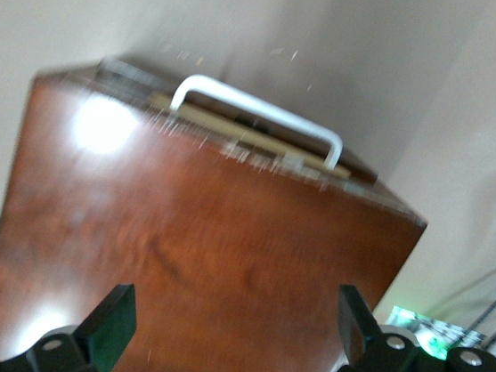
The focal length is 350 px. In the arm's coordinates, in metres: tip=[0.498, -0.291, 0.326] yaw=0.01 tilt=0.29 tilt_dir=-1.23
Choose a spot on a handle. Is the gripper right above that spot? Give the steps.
Handle: pixel (214, 88)
Spot straight below the gripper: (230, 186)
Error right in the picture ~ -0.011 m
Error up in the picture ~ 0.066 m
Picture right, in the arm's axes = (cos(yaw), sin(yaw)) = (cos(0.01), sin(0.01)) = (1.000, 0.010)
Picture up, in the arm's axes = (-sin(yaw), cos(yaw)) = (-0.010, 1.000)
Move = error right * picture right + error up * picture up = -0.011 * (1.000, 0.010) + 0.066 * (-0.010, 1.000) = (-0.012, 0.066) m
Goal = tip + move = (0.498, -0.291) + (-0.012, 0.066) = (0.486, -0.225) m
Distance to move = sqrt((-0.012)**2 + 0.066**2) = 0.067 m
Lined up (within 0.02 m)? 0.067 >= 0.02, so no
